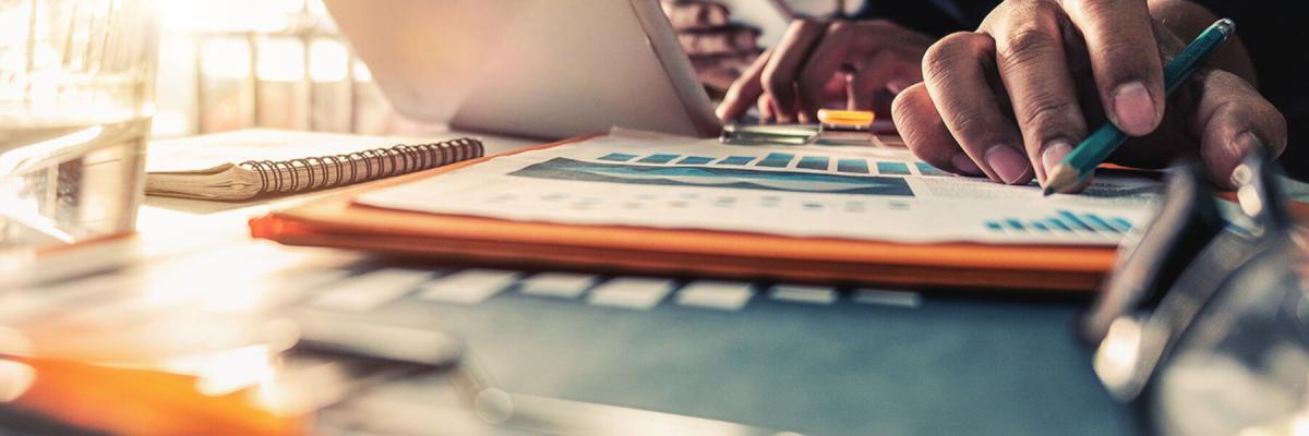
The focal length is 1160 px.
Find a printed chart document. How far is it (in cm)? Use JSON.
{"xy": [775, 195], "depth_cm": 41.3}
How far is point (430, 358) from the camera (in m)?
0.249
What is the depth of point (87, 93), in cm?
38.1
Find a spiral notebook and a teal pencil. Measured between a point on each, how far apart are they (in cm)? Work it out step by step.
Spiral notebook: at (289, 161), depth ≈ 49.2 cm
Teal pencil: at (1117, 136), depth ≈ 45.3 cm
Offset in the image plane ≈ 33.6 cm
Depth offset = 49.2 - 45.3 = 3.9 cm
Total distance = √(offset in the image plane² + depth offset²) = √(33.6² + 3.9²) = 33.8 cm
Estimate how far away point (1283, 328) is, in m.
0.241
